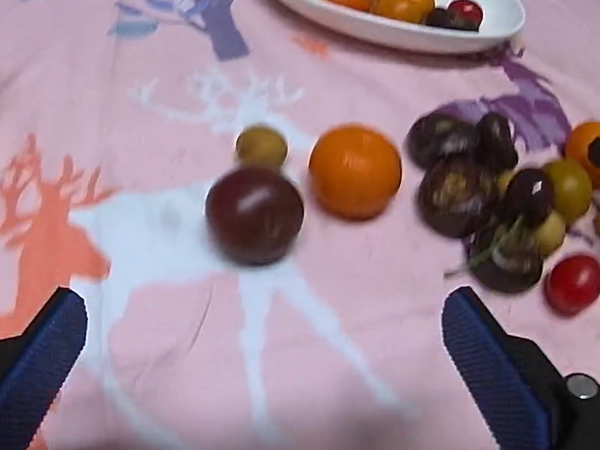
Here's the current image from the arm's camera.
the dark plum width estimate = 41 millimeters
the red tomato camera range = 166 millimeters
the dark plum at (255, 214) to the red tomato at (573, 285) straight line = 151 millimeters
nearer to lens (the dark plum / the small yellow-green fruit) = the dark plum
